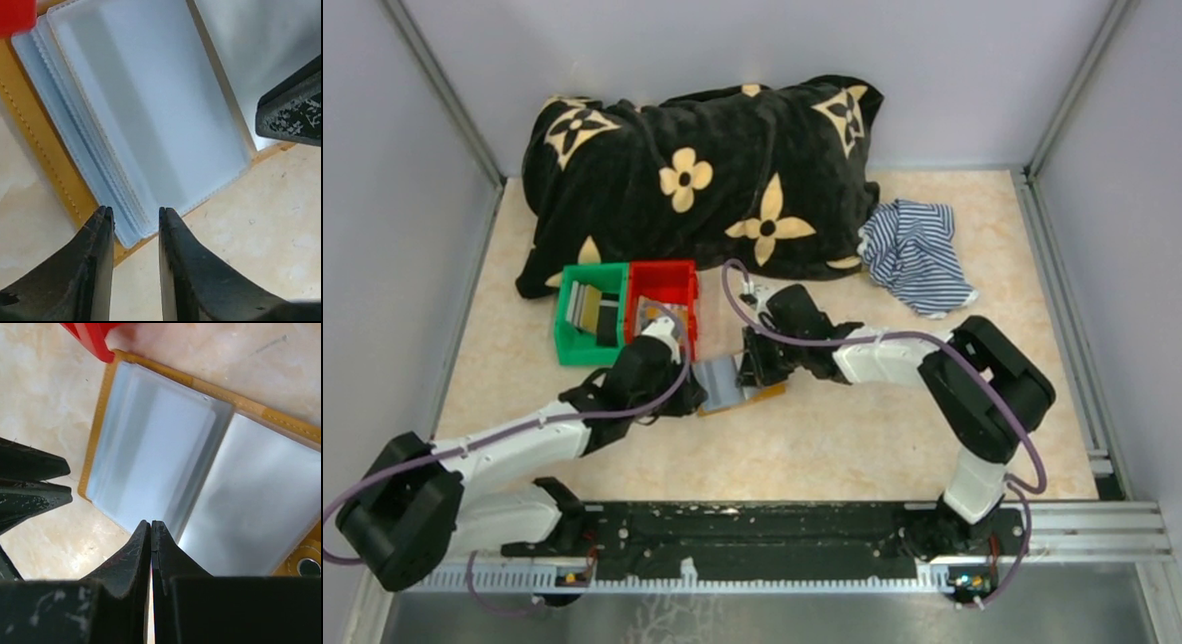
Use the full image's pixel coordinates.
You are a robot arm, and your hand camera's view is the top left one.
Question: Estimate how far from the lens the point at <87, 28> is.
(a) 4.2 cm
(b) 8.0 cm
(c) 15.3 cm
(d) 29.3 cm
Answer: (c) 15.3 cm

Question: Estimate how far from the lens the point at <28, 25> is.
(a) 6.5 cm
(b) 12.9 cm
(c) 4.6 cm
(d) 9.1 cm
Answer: (b) 12.9 cm

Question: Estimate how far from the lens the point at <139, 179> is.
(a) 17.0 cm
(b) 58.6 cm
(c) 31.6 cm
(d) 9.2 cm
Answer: (a) 17.0 cm

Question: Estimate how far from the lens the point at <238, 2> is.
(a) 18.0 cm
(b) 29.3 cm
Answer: (a) 18.0 cm

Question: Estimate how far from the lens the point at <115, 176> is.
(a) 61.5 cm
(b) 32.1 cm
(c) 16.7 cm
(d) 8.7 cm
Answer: (c) 16.7 cm

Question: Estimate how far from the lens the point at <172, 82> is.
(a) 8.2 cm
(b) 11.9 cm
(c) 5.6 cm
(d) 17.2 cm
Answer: (d) 17.2 cm

